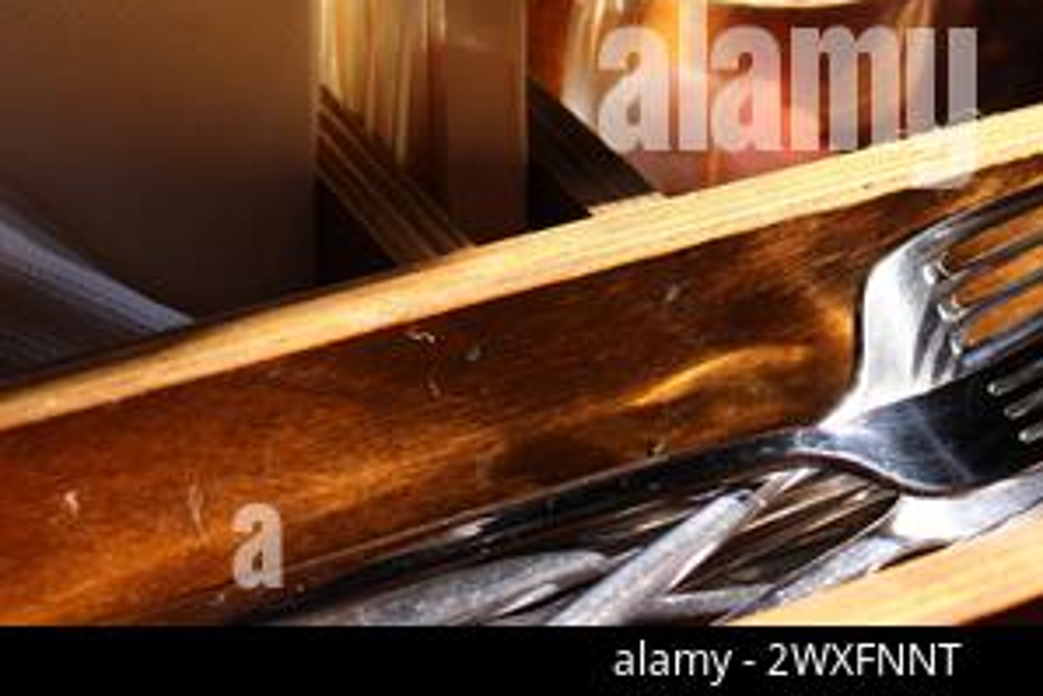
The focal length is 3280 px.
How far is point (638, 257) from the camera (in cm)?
50.7
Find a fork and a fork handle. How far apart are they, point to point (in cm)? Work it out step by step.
Fork: pixel (911, 330), depth ≈ 52.3 cm
Fork handle: pixel (593, 505), depth ≈ 47.2 cm
Offset across the image ≈ 5.3 cm
Depth offset = 52.3 - 47.2 = 5.1 cm
Straight-line distance = √(offset across the image² + depth offset²) = √(5.3² + 5.1²) = 7.4 cm
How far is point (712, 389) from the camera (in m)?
0.522
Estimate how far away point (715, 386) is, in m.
0.523
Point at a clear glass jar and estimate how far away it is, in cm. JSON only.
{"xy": [747, 61], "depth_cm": 54.9}
